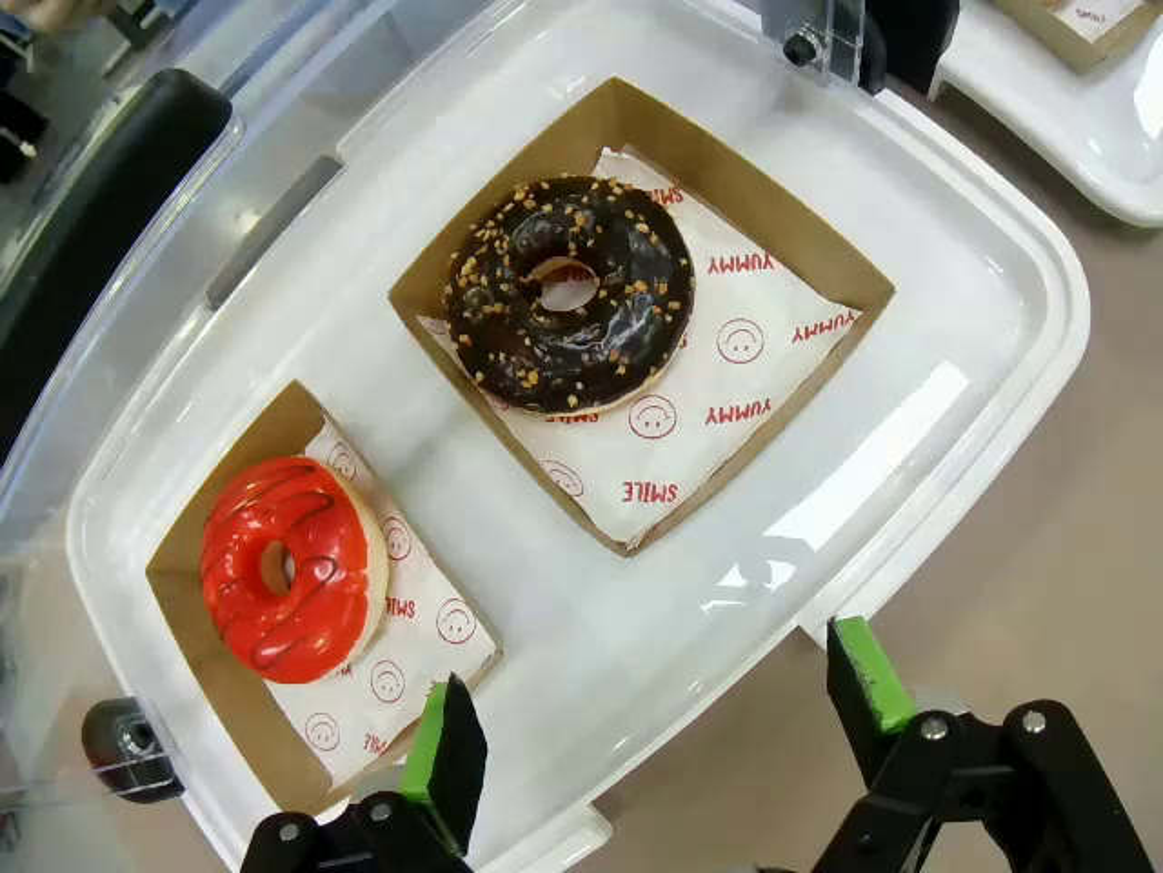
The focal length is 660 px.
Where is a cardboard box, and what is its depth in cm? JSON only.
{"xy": [615, 117], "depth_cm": 24.8}
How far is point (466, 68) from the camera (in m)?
0.280
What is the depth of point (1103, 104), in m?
0.212
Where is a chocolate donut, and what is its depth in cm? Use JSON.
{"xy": [542, 359], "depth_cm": 22.4}
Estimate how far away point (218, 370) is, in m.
0.292
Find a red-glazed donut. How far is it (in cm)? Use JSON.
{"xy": [300, 635], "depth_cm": 23.5}
